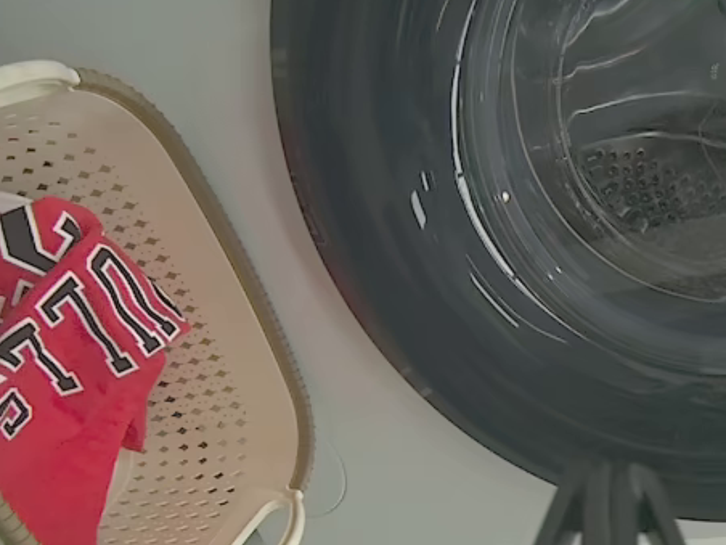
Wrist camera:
(1) How far from the camera would you say the point at column 456, row 351 is in centimetres? Roughly is fine. Spell it out.
Solution: Forty-nine centimetres
(2) I want to know how far the point at column 538, row 164 is from the point at column 630, row 282. Report lengths in centimetres. Roughly is fine. Spell it out.
Solution: Nine centimetres
(3) Depth of the point at column 482, row 413 from the viewer in centimetres? Roughly is fine. Spell it out.
Solution: Forty-nine centimetres
(4) Estimate depth: the point at column 538, row 164. Report lengths in centimetres. Roughly is fine. Spell it out.
Solution: Forty-nine centimetres
(5) Guess how far the point at column 614, row 171 is from the lens. Report lengths in centimetres. Roughly is fine. Spell it out.
Solution: Forty-nine centimetres
(6) If you stretched a string from the point at column 614, row 171 straight to the point at column 440, row 169, how long would it be in centimetres? Roughly is fine. Spell it out.
Solution: Eleven centimetres
(7) Where along the depth axis is the point at column 440, row 169, counting from the camera in centimetres? Roughly is fine. Spell it out.
Solution: Forty-eight centimetres
